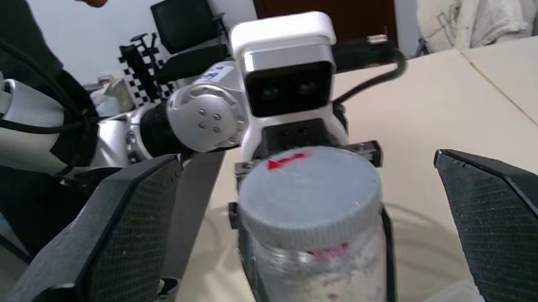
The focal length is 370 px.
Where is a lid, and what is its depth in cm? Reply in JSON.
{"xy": [335, 203], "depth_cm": 11.4}
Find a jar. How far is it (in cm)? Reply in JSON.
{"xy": [311, 200], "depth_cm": 11.7}
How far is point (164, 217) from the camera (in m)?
0.087
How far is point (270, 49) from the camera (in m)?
0.173
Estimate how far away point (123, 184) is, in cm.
7.4
